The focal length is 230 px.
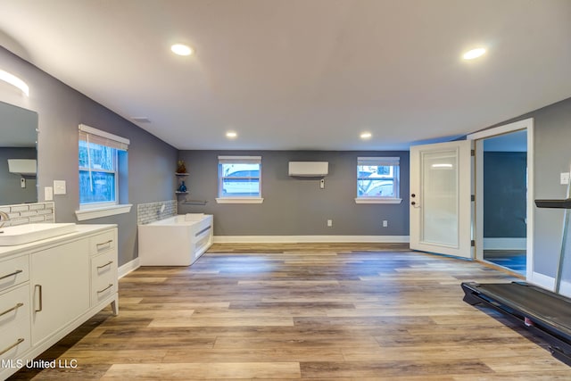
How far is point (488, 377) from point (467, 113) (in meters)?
2.81

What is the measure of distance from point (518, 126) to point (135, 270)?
5539 mm

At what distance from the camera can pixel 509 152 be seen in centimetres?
480

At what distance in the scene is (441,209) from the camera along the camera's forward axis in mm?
4129

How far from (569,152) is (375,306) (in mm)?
2689

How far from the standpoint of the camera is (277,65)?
1.88 meters

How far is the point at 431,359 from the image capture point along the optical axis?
1.62 m

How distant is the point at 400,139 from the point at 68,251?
180 inches

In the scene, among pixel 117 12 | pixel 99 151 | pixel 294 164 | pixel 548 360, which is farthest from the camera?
pixel 294 164

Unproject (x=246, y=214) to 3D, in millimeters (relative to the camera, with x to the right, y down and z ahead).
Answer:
(-857, 532, 5152)

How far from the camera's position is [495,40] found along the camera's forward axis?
1567 mm

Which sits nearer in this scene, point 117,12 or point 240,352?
point 117,12

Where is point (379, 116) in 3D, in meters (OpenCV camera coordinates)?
(1.23, -0.96, 3.04)

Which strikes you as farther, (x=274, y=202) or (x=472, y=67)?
(x=274, y=202)

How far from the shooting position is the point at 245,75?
2.03 m

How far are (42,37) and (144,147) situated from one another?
2.21m

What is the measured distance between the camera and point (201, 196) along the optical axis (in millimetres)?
5102

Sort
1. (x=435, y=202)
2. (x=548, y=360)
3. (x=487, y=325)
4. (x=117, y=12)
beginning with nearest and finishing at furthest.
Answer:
1. (x=117, y=12)
2. (x=548, y=360)
3. (x=487, y=325)
4. (x=435, y=202)

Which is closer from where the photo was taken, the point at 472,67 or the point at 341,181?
the point at 472,67

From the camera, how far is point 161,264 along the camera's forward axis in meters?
3.53

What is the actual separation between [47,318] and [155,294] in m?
1.20

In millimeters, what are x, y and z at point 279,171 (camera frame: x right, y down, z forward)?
(-128, -413, 5145)

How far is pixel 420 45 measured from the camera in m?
1.62
